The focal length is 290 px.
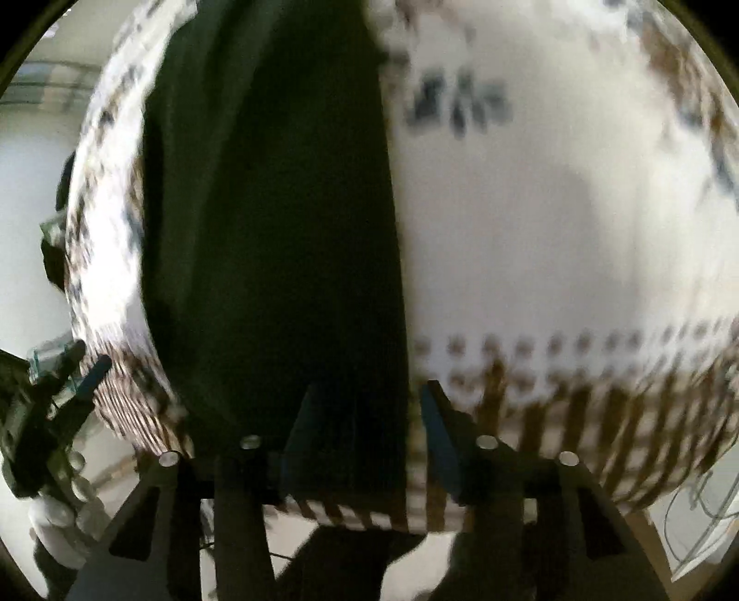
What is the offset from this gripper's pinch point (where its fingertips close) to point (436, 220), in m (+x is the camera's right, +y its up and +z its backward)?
(0.034, 0.086, -0.011)

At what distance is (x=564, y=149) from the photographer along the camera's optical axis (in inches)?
4.16

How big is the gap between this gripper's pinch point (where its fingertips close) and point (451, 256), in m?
0.08

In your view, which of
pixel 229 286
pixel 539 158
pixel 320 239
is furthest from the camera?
pixel 229 286

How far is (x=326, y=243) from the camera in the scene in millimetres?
160

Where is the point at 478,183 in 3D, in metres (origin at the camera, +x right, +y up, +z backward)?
(0.057, 0.068, -0.128)

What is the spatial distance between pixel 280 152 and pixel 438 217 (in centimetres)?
10.9

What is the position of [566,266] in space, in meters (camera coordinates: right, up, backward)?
(0.103, 0.026, -0.121)

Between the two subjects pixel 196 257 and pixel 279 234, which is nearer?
pixel 279 234

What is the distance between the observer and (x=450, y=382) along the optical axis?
0.16 metres

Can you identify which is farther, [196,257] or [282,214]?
[196,257]

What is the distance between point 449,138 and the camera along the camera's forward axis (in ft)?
0.42

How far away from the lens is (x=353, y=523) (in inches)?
8.02

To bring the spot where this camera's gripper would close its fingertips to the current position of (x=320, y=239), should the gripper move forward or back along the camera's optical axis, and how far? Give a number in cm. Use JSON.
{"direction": "forward", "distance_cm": 3.1}

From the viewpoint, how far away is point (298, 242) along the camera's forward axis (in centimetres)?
16.5

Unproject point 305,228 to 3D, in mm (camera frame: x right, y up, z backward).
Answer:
(-38, 52, -162)

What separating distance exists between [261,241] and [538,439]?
0.716 feet

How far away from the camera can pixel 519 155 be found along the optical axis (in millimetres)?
117

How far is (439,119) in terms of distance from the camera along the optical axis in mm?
127

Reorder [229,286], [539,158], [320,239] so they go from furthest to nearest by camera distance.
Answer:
[229,286], [320,239], [539,158]

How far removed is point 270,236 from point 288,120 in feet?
0.26

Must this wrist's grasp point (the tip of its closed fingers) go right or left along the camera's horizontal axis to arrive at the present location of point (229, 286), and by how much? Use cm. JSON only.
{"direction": "left", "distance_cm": 10.2}

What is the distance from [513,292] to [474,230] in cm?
3.8

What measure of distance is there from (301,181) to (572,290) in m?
0.17

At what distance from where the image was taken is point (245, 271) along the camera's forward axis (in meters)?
0.18

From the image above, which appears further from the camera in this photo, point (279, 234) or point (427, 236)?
point (279, 234)

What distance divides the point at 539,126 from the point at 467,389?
6.15 inches
